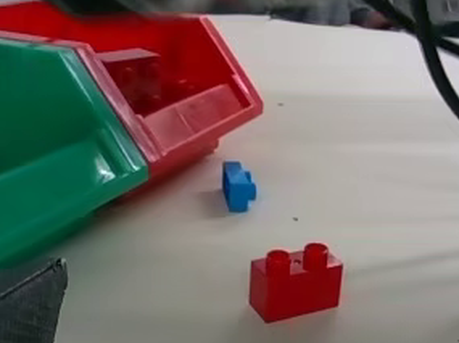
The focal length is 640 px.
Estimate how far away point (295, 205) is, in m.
0.334
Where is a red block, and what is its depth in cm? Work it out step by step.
Position in the image: (293, 284)
Opposite edges: (249, 290), (343, 273)
Apparent size = sqrt((343 - 249)^2 + (290 - 273)^2) = 96 px
True size ≈ 3.6 cm
Depth = focal length * true size / apparent size = 640 * 3.6 / 96 = 24.0 cm
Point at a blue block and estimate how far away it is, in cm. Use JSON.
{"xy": [235, 185], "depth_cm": 31.9}
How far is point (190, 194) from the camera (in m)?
0.345
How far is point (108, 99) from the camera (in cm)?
29.1
